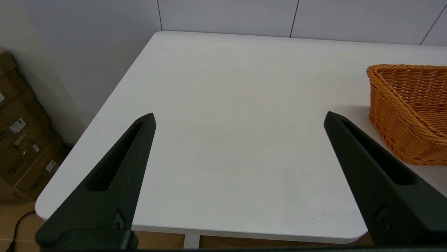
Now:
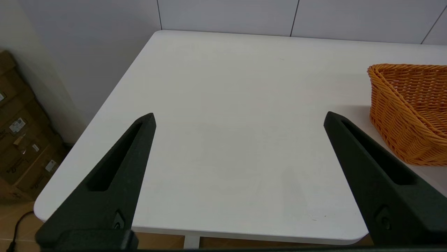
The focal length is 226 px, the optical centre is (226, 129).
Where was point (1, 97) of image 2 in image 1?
[2, 97]
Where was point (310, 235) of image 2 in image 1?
[309, 234]
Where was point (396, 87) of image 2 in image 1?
[394, 87]
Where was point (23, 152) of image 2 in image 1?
[23, 153]
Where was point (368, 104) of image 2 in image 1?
[368, 104]
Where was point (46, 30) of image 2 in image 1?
[46, 31]
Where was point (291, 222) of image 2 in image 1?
[290, 221]
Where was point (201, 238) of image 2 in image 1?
[201, 237]
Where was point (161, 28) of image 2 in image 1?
[161, 28]
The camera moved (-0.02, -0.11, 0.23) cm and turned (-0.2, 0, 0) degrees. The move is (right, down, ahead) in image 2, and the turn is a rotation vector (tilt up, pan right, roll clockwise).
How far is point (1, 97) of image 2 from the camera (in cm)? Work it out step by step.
In image 1: (2, 97)
Lens distortion: small
With the camera's turn undone = (2, 97) rotated by (0.2, 0, 0) degrees = (2, 96)
Shift in x = 2 − 1 = 1 px, too small to triangulate
Depth by eye ≈ 86.8 cm
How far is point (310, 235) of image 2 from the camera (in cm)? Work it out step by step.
In image 1: (309, 234)
Lens distortion: small
With the camera's turn undone = (309, 234) rotated by (0.2, 0, 0) degrees = (309, 233)
Shift in y = 233 − 235 = -2 px, too small to triangulate
Depth by eye ≈ 26.8 cm
